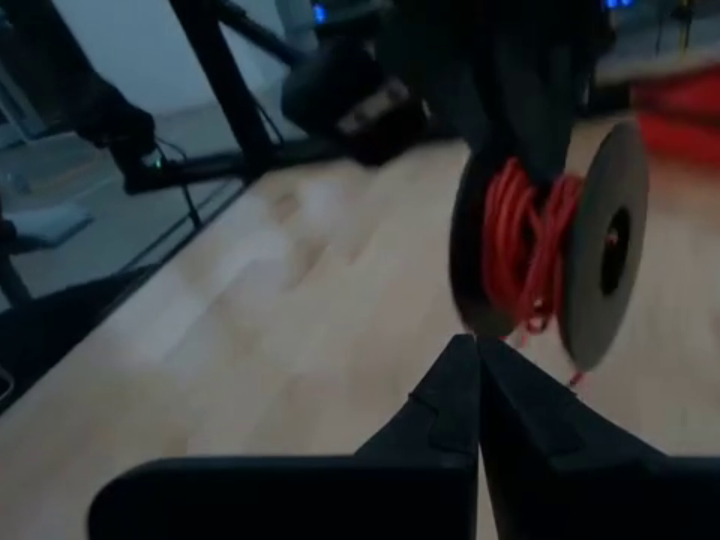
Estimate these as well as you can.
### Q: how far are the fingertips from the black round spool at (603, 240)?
approximately 0.05 meters

